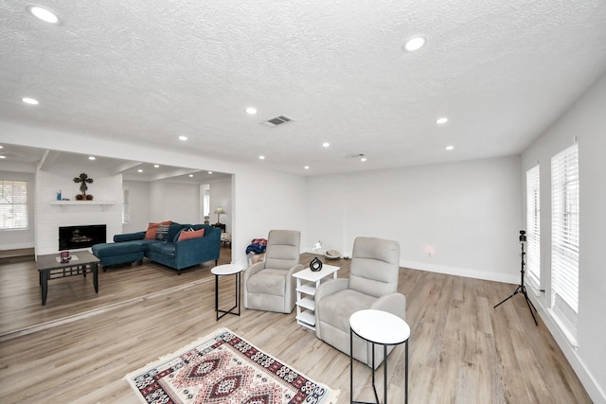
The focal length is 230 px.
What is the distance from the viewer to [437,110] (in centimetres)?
224

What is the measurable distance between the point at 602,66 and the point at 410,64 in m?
1.34

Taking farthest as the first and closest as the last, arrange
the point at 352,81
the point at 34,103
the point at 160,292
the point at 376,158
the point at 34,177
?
the point at 34,177 → the point at 376,158 → the point at 160,292 → the point at 34,103 → the point at 352,81

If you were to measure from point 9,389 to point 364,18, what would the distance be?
373 centimetres

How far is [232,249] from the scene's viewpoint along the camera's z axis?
5.07m

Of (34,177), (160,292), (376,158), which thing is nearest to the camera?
(160,292)

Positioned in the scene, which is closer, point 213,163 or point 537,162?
point 537,162

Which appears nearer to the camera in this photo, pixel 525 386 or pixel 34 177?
pixel 525 386

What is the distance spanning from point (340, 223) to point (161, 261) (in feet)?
15.2

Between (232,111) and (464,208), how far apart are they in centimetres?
495

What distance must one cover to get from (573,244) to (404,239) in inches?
132

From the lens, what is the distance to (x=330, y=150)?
3895mm

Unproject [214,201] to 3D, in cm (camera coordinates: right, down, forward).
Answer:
(-362, -4, 921)

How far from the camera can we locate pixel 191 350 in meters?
2.34

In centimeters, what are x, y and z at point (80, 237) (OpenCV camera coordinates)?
(-600, 94, 605)

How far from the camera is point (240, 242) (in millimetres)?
5184

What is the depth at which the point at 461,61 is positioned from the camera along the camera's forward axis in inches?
57.8

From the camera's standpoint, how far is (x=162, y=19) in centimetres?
114

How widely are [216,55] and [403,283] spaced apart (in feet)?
15.2

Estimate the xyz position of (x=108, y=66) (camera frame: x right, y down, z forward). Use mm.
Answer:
(-1335, -929, 1544)

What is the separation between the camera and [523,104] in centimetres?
211

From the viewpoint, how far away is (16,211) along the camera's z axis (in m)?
6.59

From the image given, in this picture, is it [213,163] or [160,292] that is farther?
[213,163]
